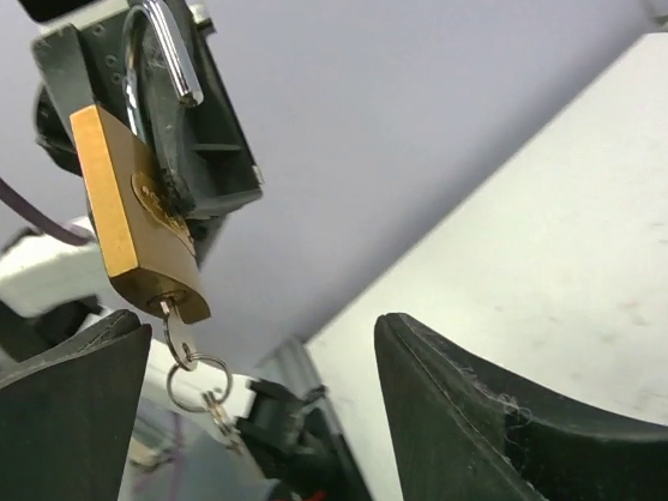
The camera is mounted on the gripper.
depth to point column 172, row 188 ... 15.7 cm
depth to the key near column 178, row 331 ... 15.6 cm
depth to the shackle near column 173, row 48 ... 20.0 cm
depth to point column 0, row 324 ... 45.8 cm
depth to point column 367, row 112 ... 79.2 cm
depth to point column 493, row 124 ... 85.8 cm
